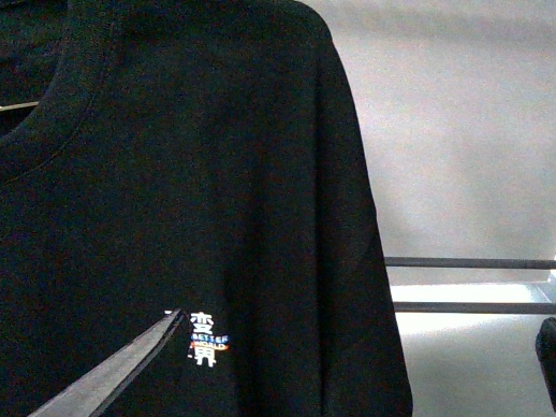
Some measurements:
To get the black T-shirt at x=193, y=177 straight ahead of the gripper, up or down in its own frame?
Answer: down
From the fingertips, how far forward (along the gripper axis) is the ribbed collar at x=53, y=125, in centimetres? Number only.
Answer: 14.7
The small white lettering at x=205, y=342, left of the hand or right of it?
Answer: left
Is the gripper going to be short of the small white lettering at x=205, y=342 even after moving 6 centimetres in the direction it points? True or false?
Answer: true
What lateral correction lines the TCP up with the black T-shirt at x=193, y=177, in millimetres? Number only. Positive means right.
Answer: -85
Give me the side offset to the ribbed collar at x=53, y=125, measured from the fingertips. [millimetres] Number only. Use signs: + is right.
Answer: -151
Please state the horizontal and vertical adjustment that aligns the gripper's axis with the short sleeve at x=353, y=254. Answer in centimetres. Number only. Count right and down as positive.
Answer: 1.4, 9.1
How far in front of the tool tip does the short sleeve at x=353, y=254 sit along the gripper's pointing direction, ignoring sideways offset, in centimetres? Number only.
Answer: 18.5
